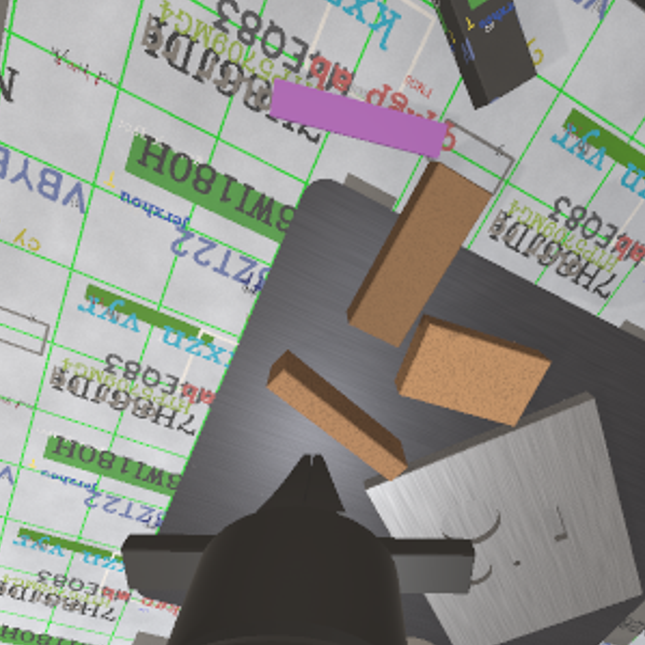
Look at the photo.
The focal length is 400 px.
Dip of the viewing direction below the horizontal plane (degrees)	70 deg
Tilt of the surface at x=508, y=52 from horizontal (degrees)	0 deg
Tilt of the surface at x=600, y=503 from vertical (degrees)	90 deg
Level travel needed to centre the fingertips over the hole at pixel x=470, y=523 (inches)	6 inches
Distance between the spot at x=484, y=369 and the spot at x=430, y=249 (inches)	3 inches
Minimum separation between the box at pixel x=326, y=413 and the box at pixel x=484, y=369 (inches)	1 inch
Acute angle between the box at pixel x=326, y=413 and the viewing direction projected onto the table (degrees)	47 deg
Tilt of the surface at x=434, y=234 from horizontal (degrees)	0 deg
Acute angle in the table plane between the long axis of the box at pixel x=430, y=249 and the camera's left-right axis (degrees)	63 deg
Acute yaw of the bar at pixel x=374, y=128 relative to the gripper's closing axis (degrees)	11 deg
